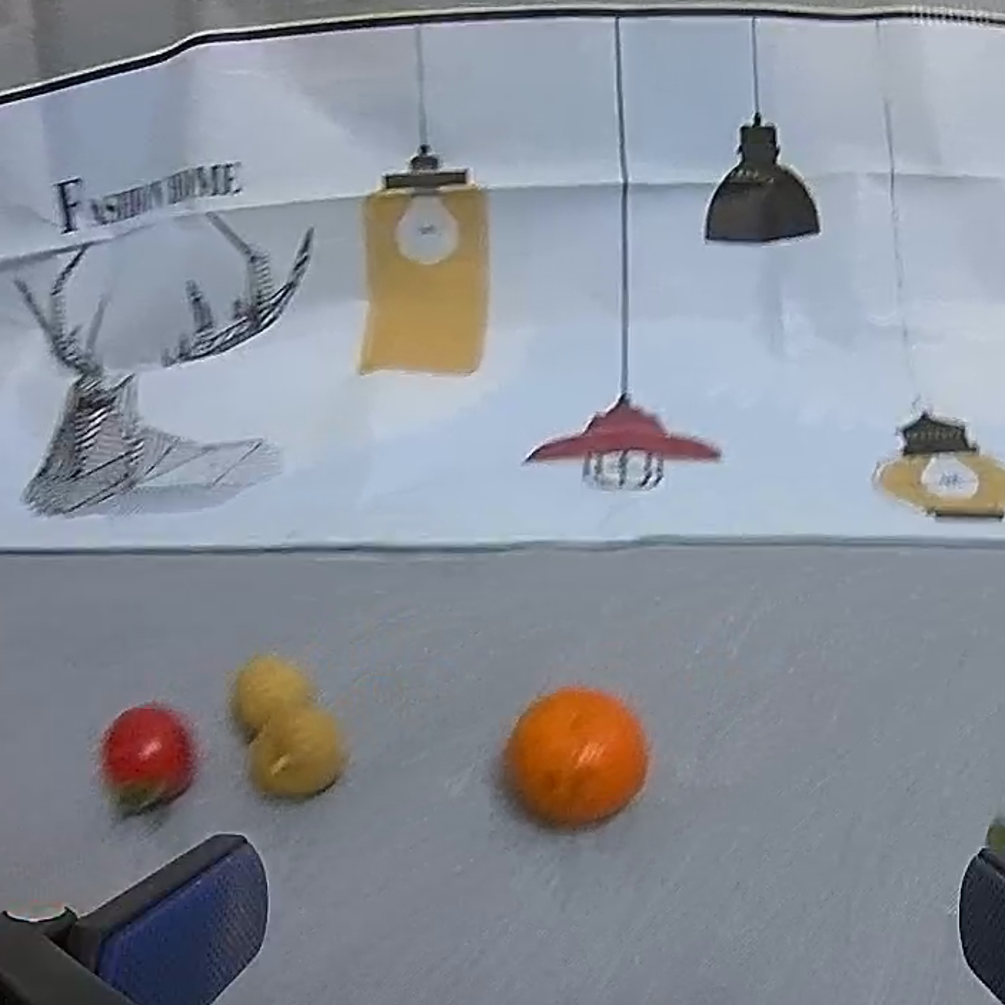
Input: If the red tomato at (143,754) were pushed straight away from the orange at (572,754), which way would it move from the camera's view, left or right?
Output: left
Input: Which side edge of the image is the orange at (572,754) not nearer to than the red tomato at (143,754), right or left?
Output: left
